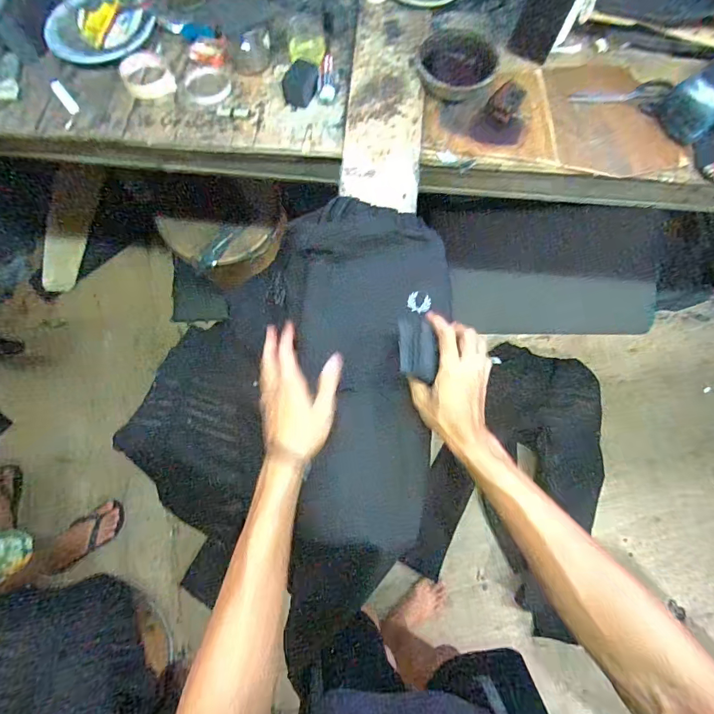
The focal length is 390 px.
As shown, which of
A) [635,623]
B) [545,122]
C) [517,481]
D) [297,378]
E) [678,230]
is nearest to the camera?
[635,623]

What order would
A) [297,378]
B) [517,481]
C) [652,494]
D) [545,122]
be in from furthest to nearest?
[652,494]
[545,122]
[297,378]
[517,481]

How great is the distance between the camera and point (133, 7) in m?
0.752

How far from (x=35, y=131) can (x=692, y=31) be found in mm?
1203

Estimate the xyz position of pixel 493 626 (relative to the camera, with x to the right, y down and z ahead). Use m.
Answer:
(0.415, 0.818, 1.196)

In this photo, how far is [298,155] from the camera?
692mm

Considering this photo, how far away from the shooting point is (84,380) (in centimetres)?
147.8

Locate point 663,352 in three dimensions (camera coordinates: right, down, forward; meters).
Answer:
(1.126, -0.018, 1.451)

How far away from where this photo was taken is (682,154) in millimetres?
677

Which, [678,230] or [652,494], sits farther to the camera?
[678,230]

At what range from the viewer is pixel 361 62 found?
71.9 cm

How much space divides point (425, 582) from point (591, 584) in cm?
102.3

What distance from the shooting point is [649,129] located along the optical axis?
705 mm

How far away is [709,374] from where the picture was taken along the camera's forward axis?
1491 millimetres

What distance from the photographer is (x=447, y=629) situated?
1.185 metres

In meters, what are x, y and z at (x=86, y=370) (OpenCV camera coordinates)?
(-1.017, 0.050, 1.485)

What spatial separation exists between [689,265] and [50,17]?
2015mm

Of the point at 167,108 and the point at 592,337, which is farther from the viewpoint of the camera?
the point at 592,337

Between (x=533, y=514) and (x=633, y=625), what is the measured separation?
10.5 cm

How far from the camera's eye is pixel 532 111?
0.698 metres

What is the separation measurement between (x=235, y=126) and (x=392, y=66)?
0.304 metres

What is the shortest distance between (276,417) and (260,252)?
78.8 cm

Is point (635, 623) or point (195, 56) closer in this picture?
point (635, 623)
